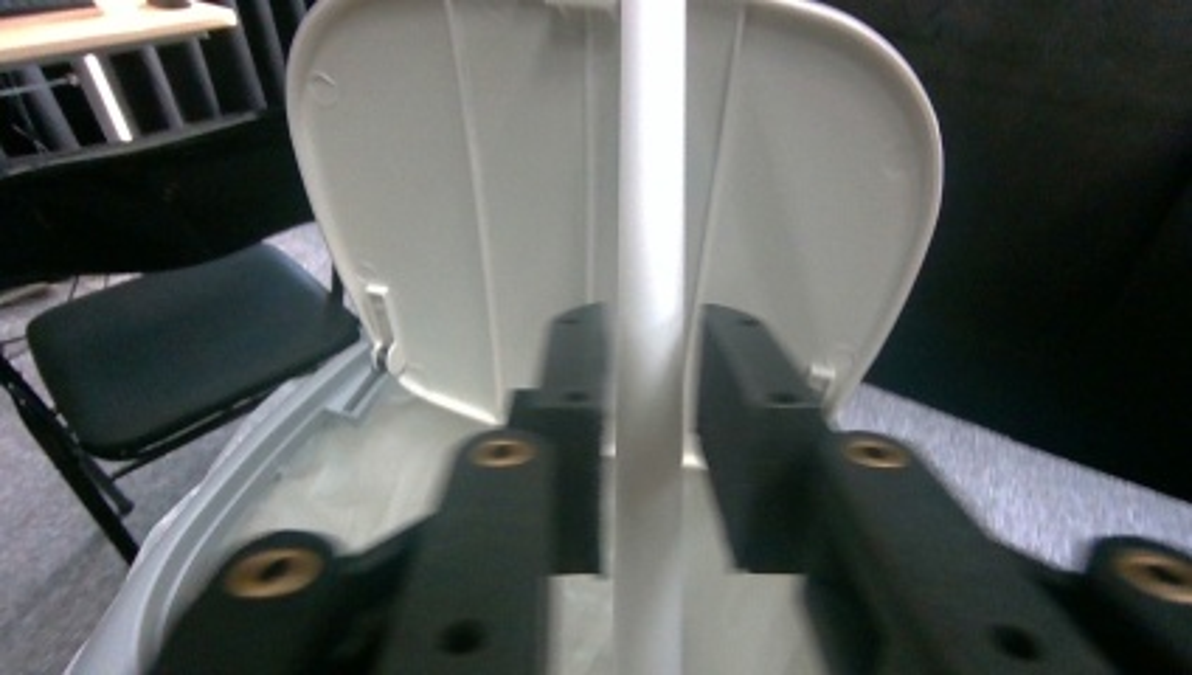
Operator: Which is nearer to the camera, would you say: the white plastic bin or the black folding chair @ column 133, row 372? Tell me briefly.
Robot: The white plastic bin is in front.
